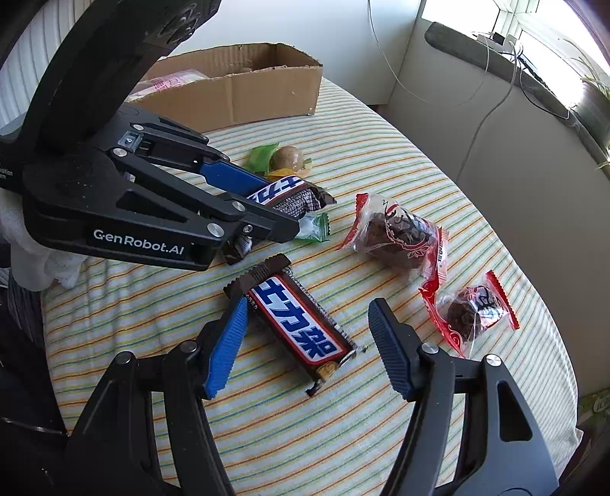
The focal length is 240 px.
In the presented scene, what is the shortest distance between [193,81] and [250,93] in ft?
0.192

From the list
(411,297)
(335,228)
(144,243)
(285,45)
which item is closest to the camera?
(144,243)

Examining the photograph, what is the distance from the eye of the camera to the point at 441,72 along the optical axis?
1.286ft

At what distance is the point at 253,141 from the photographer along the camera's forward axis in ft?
0.682

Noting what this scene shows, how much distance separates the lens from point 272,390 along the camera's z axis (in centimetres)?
10.4

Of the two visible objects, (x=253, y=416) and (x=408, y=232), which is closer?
(x=253, y=416)

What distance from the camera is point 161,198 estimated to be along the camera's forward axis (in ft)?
0.238

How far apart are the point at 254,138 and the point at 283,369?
0.652 ft

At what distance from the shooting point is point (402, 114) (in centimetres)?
56.3

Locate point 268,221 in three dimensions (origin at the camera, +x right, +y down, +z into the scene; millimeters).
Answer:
(-20, -10, 125)

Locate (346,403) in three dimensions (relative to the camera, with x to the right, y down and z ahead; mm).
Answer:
(22, 88, 104)

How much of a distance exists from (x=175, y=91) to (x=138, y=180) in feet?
0.456

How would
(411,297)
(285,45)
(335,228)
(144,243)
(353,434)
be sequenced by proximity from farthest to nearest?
(285,45)
(335,228)
(411,297)
(353,434)
(144,243)

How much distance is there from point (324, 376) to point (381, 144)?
22.5 cm

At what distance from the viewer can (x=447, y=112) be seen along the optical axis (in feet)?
1.433

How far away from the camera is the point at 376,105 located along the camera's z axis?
0.610 meters

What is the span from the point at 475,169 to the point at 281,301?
1.847 ft

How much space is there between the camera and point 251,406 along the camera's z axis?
97mm

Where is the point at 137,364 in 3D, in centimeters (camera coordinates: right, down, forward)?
(-6.2, 4.5, 6.0)

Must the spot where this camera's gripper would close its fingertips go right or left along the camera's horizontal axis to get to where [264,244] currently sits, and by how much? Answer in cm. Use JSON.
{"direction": "left", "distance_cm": 2.8}

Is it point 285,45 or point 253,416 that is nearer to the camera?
point 253,416

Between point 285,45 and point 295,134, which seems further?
point 285,45

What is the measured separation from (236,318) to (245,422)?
6.0cm

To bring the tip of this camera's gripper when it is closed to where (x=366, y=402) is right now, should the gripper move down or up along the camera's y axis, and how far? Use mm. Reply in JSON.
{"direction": "down", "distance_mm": 53}

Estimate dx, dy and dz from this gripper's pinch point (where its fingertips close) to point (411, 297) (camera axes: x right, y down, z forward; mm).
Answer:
(69, 1, 13)

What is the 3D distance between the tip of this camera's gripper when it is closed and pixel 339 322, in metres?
0.021

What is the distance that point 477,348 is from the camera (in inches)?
4.84
